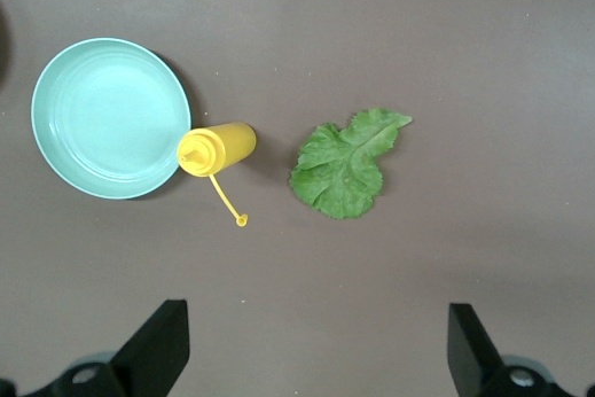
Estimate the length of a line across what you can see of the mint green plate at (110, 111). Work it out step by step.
Physical span ≈ 19.7 cm
Edge pixels: (85, 192), (133, 44)
Span in the image = √((133 - 85)² + (192 - 44)²) = 156 px
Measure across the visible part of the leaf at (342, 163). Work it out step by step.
Physical span ≈ 14.0 cm
Edge pixels: (321, 211), (366, 110)
Span in the image = √((366 - 321)² + (211 - 110)²) = 111 px
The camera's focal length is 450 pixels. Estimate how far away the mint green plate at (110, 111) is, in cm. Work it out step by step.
Distance = focal length × physical span / span in the image = 450 × 19.7 / 156 = 56.8 cm
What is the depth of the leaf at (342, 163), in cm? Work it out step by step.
Distance = focal length × physical span / span in the image = 450 × 14.0 / 111 = 56.8 cm
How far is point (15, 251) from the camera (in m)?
0.596
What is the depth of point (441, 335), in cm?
59.8
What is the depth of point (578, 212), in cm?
57.1
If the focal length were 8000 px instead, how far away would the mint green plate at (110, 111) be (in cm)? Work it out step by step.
Distance = focal length × physical span / span in the image = 8000 × 19.7 / 156 = 1010.3 cm
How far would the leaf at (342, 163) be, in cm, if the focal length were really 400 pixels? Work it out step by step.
Distance = focal length × physical span / span in the image = 400 × 14.0 / 111 = 50.5 cm
